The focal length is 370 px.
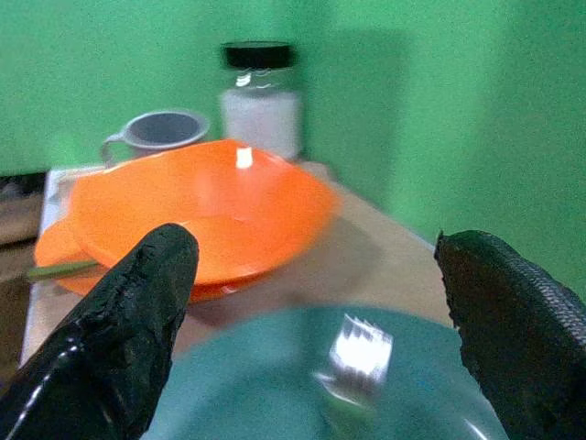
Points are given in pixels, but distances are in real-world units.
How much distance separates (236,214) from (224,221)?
0.012 metres

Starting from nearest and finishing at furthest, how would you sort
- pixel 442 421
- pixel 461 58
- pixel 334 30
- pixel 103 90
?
pixel 442 421
pixel 461 58
pixel 334 30
pixel 103 90

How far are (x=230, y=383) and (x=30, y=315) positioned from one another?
167 millimetres

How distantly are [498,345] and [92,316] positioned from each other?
7.7cm

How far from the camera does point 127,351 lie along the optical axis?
0.209 feet

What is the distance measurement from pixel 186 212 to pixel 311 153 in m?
0.211

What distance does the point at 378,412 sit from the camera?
0.183m

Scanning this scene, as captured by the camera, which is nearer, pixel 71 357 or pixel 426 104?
pixel 71 357

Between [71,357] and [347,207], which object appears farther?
[347,207]

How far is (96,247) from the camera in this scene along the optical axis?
21.9cm

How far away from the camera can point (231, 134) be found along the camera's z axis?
0.471m

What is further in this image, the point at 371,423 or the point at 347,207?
the point at 347,207

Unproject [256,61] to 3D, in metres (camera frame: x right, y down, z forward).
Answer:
(-0.040, -0.173, 0.416)

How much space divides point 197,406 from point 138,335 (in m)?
0.130

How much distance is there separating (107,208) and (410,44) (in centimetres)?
26.5

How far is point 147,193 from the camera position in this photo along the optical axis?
30.3cm

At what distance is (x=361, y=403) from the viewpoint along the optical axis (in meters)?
0.187

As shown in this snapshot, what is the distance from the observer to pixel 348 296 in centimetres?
26.7

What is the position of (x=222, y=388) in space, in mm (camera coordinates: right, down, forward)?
(-35, 85, 184)

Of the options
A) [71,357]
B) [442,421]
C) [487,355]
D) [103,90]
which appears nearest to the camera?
[71,357]

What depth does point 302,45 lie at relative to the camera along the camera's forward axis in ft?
1.444

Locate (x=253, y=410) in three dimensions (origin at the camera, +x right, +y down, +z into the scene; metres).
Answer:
(-0.020, 0.096, 0.184)

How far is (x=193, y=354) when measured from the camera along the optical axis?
188mm
